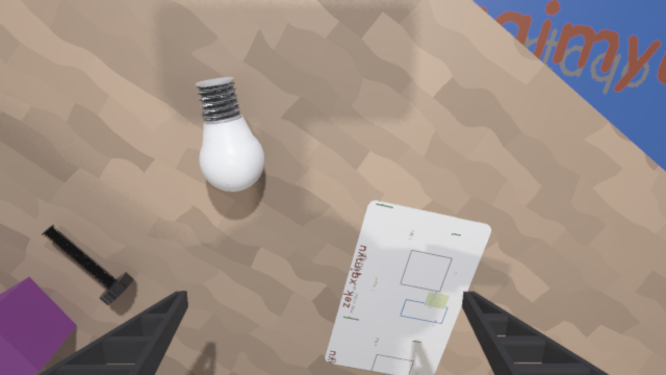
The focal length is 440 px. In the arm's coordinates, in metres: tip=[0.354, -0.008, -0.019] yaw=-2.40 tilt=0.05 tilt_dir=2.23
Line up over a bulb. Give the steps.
Bulb: at (227, 139)
Where the gripper would land: (326, 222)
Error right in the image: about -0.034 m
Error up in the image: about 0.042 m
Image right, in the arm's axes = (cos(yaw), sin(yaw)) = (cos(-2.40), sin(-2.40)) = (-0.737, -0.675)
Image up, in the arm's axes = (-sin(yaw), cos(yaw)) = (0.675, -0.737)
Move = error right * image right + error up * image up = -0.034 * (-0.737, -0.675) + 0.042 * (0.675, -0.737) = (0.053, -0.008) m
Goal = tip + move = (0.354, -0.008) + (0.053, -0.008) = (0.407, -0.016) m
Distance to move = sqrt(0.053^2 + (-0.008)^2) = 0.054 m
Lined up to begin with (within 0.02 m)? 0.054 >= 0.02, so no
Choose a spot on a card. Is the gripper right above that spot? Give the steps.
Card: at (404, 289)
Where the gripper would land: (326, 222)
Error right in the image: about 0.035 m
Error up in the image: about -0.031 m
Image right, in the arm's axes = (cos(yaw), sin(yaw)) = (cos(-2.40), sin(-2.40)) = (-0.737, -0.675)
Image up, in the arm's axes = (-sin(yaw), cos(yaw)) = (0.675, -0.737)
Move = error right * image right + error up * image up = 0.035 * (-0.737, -0.675) + (-0.031) * (0.675, -0.737) = (-0.047, -0.001) m
Goal = tip + move = (0.354, -0.008) + (-0.047, -0.001) = (0.307, -0.009) m
Distance to move = sqrt((-0.047)^2 + (-0.001)^2) = 0.047 m
Lined up (within 0.02 m)? 0.047 >= 0.02, so no
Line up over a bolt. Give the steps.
Bolt: at (92, 267)
Where the gripper would land: (326, 222)
Error right in the image: about -0.096 m
Error up in the image: about -0.016 m
Image right, in the arm's axes = (cos(yaw), sin(yaw)) = (cos(-2.40), sin(-2.40)) = (-0.737, -0.675)
Image up, in the arm's axes = (-sin(yaw), cos(yaw)) = (0.675, -0.737)
Move = error right * image right + error up * image up = -0.096 * (-0.737, -0.675) + (-0.016) * (0.675, -0.737) = (0.060, 0.077) m
Goal = tip + move = (0.354, -0.008) + (0.060, 0.077) = (0.414, 0.069) m
Distance to move = sqrt(0.060^2 + 0.077^2) = 0.098 m
Lined up to begin with (within 0.02 m)? 0.098 >= 0.02, so no
